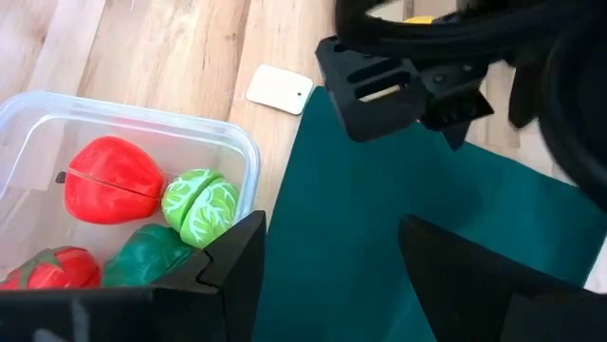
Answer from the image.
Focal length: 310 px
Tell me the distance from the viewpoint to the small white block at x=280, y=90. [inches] 10.2 inches
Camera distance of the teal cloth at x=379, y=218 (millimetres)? 225 millimetres
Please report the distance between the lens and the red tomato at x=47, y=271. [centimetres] 18.2 centimetres
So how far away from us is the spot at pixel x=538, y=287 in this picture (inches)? 2.4 inches
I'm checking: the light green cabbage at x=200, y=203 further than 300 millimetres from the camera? No
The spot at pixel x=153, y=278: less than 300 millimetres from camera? Yes
